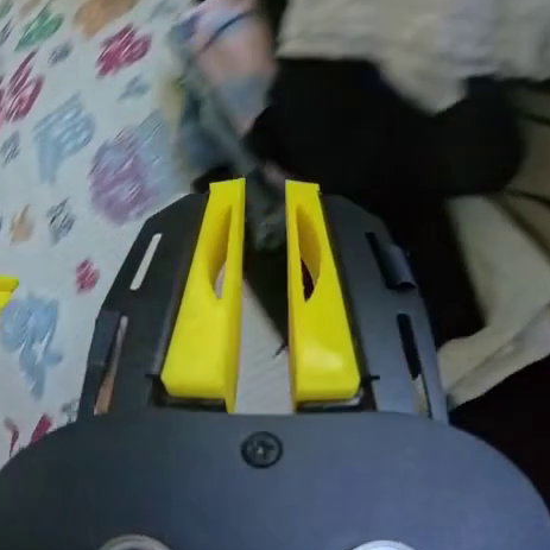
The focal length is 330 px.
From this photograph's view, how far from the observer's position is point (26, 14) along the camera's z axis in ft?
1.936

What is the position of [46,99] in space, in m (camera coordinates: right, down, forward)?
(-0.486, -0.340, 0.531)

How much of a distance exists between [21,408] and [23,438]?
59mm

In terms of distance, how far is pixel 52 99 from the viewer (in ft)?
1.732

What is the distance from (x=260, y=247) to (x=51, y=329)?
36.9cm

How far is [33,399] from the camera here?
47.1 centimetres

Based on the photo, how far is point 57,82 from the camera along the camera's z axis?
0.533 m

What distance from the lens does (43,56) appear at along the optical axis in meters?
0.552

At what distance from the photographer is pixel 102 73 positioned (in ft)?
1.704

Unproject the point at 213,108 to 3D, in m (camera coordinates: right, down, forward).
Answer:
(-0.084, -0.219, 0.401)

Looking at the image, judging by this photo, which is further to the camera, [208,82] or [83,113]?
[83,113]

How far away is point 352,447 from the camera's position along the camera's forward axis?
5.3 cm

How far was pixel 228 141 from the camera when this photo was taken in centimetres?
41.1

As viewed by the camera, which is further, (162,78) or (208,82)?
(162,78)

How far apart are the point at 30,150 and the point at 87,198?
0.684 feet

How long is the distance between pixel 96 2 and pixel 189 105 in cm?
51.4

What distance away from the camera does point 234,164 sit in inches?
16.97

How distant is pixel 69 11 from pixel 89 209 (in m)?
0.593

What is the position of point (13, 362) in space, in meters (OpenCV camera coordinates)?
(-0.450, 0.181, 0.481)

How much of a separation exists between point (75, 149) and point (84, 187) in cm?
8.7

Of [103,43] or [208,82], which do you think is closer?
[208,82]
